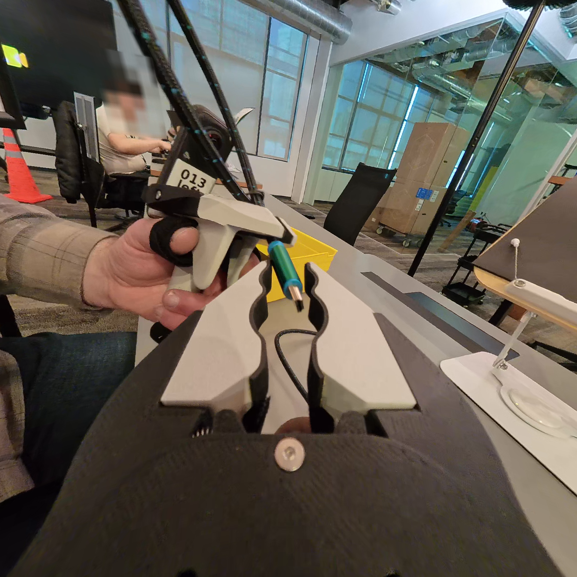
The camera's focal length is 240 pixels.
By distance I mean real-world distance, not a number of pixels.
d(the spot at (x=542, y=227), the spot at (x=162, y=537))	54 centimeters
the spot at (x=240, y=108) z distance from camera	439 centimeters
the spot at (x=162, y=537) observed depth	4 centimeters
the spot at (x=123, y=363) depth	35 centimeters
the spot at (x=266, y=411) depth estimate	29 centimeters
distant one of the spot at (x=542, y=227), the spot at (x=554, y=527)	the spot at (x=542, y=227)
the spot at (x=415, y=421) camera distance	6 centimeters
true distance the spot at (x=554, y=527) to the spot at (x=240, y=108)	555 centimeters
